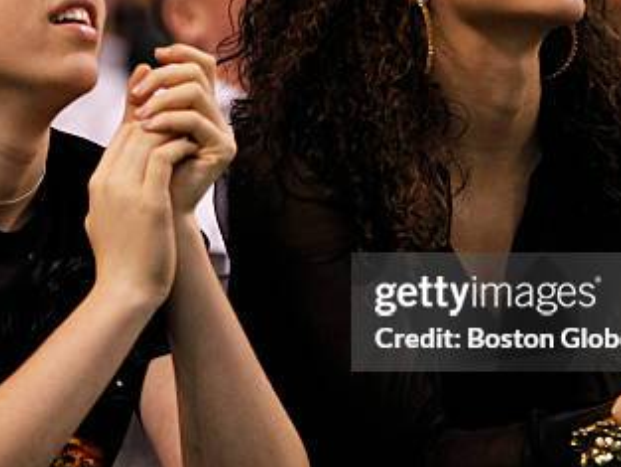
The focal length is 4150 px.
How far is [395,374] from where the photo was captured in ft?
16.3

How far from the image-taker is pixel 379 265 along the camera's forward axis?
511 cm

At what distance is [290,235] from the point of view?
203 inches

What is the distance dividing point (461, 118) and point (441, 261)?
0.98ft

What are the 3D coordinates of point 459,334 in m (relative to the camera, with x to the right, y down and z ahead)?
(0.19, 0.13, 5.21)

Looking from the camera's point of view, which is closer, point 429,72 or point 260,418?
point 260,418

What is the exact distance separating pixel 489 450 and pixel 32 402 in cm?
94

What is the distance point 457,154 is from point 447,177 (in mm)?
134

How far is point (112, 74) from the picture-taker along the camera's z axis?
9.34 meters

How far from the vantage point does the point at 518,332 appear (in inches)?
207

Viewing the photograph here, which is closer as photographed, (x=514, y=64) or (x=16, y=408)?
(x=16, y=408)

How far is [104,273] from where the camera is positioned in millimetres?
4322

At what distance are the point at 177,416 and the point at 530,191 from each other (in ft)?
3.07

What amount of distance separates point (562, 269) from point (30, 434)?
1414mm

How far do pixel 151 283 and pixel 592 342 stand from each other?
3.64 feet

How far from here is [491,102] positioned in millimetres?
5460

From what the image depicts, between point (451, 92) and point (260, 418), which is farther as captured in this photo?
point (451, 92)

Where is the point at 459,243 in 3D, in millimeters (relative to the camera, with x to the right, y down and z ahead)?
(193, 13, 5403)

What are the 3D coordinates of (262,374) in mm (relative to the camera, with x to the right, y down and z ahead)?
(-52, 155, 4573)

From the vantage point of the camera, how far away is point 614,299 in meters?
5.35

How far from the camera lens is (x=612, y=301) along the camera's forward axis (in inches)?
210
